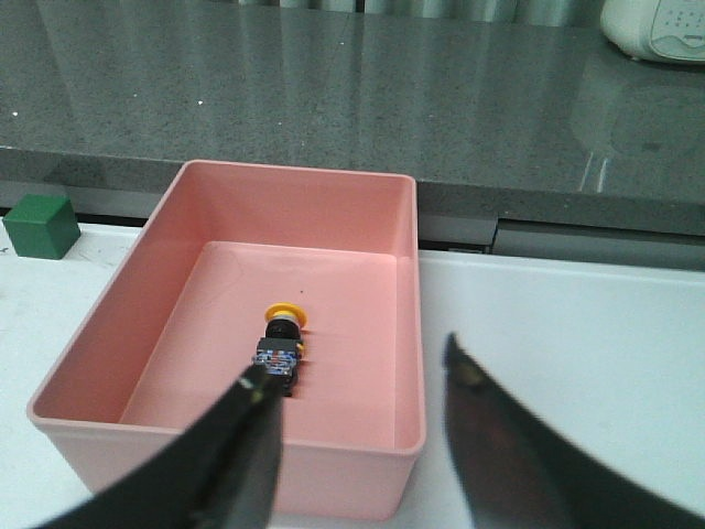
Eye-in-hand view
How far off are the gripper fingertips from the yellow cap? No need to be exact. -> approximately 376 millimeters
